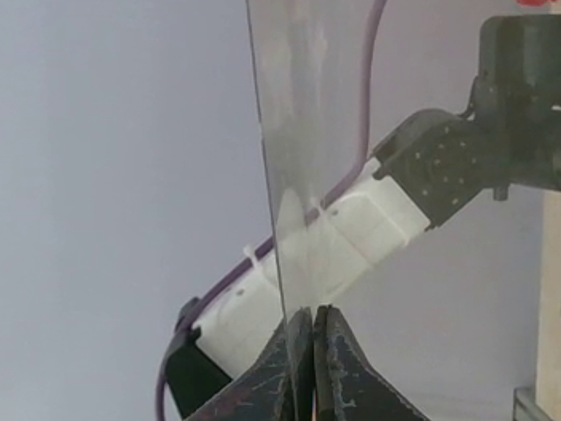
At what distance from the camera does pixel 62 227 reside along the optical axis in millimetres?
845

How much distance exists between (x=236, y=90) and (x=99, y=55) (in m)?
0.163

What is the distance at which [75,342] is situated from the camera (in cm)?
86.2

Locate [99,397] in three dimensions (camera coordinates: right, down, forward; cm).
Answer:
(-22.3, 23.3, 87.1)

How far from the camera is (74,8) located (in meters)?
0.816

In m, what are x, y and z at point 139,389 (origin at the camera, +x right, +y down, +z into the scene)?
(-0.174, 0.224, 0.871)

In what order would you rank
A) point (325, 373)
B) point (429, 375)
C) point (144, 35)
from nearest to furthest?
point (325, 373), point (144, 35), point (429, 375)

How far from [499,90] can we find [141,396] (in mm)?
615

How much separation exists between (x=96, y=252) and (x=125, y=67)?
22.3 cm

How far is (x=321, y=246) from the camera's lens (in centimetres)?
47.0

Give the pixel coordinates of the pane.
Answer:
(375,27)

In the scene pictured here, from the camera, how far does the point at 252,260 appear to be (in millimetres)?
497

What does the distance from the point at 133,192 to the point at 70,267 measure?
0.118 metres

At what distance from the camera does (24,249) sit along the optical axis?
847 millimetres

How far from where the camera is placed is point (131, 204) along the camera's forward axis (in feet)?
2.768

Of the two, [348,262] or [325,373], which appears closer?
[325,373]

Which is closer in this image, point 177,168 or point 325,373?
point 325,373

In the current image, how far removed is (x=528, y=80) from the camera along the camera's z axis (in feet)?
1.438
